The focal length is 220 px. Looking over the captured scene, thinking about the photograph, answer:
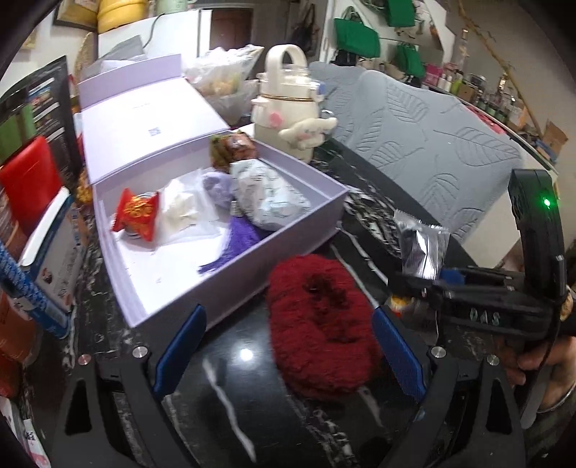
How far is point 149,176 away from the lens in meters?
0.25

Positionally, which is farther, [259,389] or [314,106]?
[314,106]

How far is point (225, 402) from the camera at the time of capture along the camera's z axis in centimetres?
12.3

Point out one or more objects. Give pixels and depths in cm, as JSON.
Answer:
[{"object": "red pouch", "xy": [138, 214], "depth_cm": 18.7}]

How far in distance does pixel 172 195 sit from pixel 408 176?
1.415 ft

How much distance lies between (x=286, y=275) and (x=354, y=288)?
4.7cm

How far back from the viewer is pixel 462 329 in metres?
0.17

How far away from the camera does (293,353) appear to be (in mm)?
113

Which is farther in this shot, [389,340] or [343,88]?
[343,88]

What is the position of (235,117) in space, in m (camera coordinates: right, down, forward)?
(-0.125, -0.305, 0.465)

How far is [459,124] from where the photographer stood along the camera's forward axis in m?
0.30

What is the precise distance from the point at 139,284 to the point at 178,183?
121 mm

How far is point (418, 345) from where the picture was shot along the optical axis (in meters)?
0.07

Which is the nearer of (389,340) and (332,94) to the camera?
(389,340)

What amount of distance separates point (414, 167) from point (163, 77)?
0.55 metres

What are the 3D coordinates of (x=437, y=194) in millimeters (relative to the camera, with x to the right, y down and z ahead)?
(294, -96, 350)

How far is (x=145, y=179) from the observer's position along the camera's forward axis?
248mm

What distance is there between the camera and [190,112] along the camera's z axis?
287 mm
